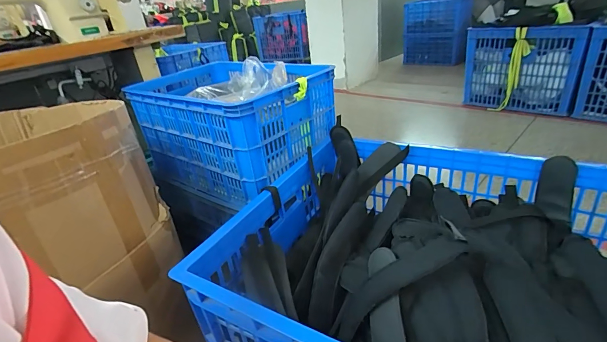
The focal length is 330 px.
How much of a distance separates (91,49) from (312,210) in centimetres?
87.9

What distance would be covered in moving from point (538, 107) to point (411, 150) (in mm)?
1491

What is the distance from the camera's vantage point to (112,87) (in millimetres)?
1352

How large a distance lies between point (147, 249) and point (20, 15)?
2362 mm

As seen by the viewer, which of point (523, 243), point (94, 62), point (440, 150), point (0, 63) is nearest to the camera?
point (523, 243)

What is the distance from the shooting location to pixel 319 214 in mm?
951

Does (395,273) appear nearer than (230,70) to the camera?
Yes

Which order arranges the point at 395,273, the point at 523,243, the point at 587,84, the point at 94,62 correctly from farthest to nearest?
1. the point at 587,84
2. the point at 94,62
3. the point at 523,243
4. the point at 395,273

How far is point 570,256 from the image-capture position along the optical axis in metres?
0.732

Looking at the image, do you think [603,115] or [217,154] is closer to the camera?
[217,154]

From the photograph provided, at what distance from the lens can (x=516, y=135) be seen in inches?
74.40

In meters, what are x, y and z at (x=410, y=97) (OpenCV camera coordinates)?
(0.763, -0.526, 2.382)

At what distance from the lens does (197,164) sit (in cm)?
98.6

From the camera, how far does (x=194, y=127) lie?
2.972ft

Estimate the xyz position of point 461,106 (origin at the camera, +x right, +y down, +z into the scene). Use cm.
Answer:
(103.2, -42.4, 217.3)

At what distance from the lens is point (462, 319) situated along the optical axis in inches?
24.49

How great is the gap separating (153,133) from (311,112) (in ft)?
1.716

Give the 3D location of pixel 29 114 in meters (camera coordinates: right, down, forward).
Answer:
(-0.735, -0.152, 0.892)

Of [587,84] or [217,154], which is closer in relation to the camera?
[217,154]

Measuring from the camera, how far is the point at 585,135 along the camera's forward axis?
1.744 meters

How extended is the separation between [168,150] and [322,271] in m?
0.641

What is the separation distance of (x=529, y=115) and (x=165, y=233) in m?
2.038

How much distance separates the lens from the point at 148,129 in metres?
1.072
